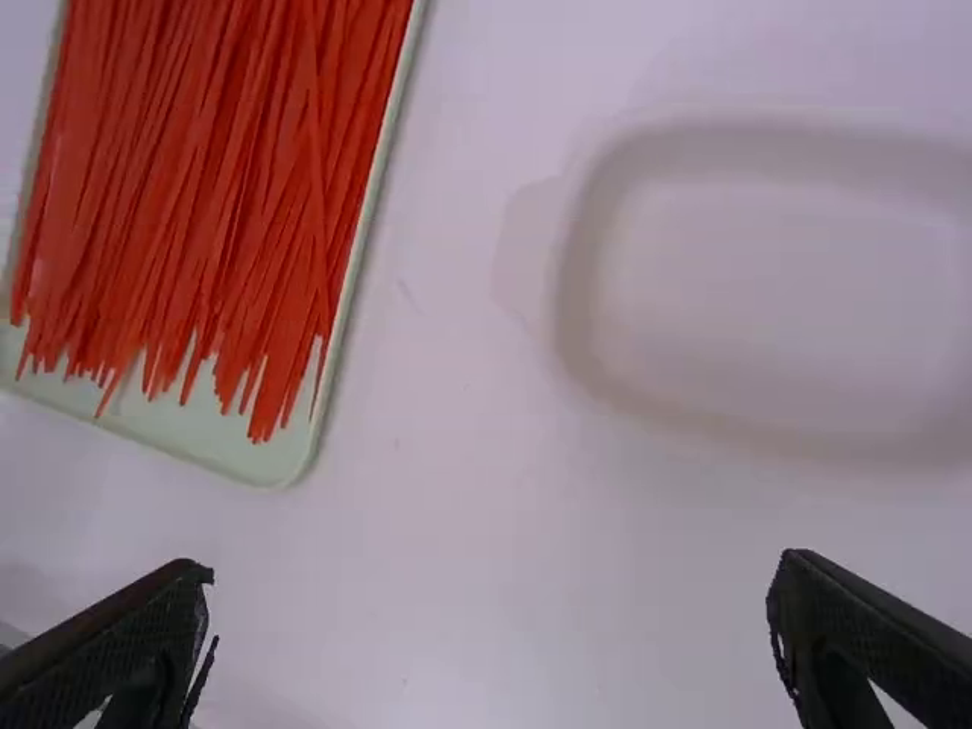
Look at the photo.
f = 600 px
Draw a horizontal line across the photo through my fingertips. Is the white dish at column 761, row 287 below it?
no
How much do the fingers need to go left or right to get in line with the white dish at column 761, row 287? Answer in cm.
right: 12.3 cm
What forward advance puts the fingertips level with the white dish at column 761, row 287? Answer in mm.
191 mm
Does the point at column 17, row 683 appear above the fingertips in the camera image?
no
